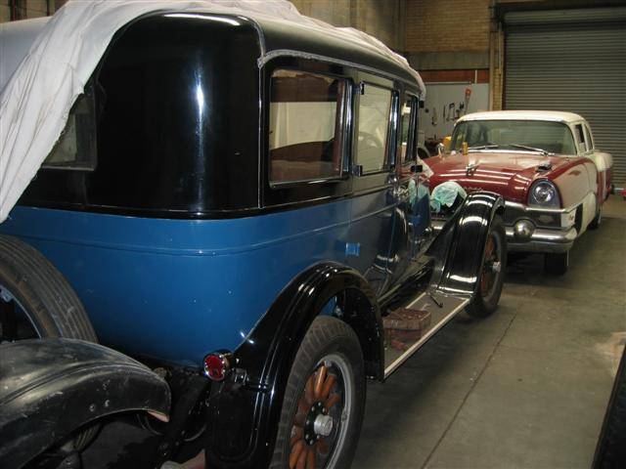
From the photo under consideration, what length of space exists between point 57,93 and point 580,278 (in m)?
5.78

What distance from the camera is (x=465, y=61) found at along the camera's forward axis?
15141mm

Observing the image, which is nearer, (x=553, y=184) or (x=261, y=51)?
(x=261, y=51)

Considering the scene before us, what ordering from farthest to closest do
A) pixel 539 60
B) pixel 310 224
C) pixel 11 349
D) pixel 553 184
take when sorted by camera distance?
1. pixel 539 60
2. pixel 553 184
3. pixel 310 224
4. pixel 11 349

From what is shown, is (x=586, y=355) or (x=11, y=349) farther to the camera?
(x=586, y=355)

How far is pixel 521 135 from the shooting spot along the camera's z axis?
7219mm

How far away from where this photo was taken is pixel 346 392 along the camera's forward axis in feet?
8.82

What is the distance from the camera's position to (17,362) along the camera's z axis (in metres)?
1.59

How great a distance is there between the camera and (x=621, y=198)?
12.8 m

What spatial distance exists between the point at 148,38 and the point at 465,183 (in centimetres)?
446

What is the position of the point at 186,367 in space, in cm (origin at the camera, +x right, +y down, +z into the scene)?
(-50, 52, 231)

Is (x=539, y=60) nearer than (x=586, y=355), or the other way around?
(x=586, y=355)

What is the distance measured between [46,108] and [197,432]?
1.33m

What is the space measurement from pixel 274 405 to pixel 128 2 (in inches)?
61.6

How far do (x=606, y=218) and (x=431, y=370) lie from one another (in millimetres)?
7757

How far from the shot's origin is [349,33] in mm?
3051

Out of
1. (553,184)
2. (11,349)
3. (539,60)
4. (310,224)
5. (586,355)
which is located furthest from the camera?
(539,60)

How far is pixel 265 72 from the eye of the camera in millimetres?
2154

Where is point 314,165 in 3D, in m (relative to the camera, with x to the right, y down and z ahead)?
(0.01, -0.31, 2.69)

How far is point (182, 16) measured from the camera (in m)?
2.05

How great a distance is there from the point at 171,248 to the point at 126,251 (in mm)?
201

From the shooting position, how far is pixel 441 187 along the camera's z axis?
17.3ft

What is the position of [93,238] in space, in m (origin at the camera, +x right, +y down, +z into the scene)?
(-0.82, 0.02, 2.21)
